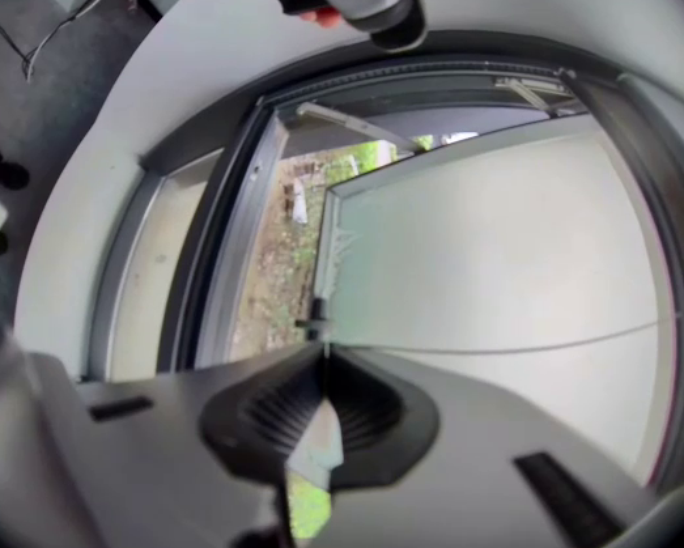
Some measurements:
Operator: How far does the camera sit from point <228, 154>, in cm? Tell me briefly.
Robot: I'd estimate 27.8cm.
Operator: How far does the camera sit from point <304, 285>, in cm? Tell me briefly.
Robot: I'd estimate 173.5cm.
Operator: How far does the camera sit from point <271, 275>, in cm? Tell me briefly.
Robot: I'd estimate 160.8cm.
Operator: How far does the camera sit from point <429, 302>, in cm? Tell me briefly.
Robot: I'd estimate 37.5cm.
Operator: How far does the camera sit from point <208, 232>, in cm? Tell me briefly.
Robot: I'd estimate 23.4cm.
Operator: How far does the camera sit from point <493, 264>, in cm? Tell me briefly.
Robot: I'd estimate 31.6cm.
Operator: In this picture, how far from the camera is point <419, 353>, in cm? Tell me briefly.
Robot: It's roughly 36.3cm from the lens.
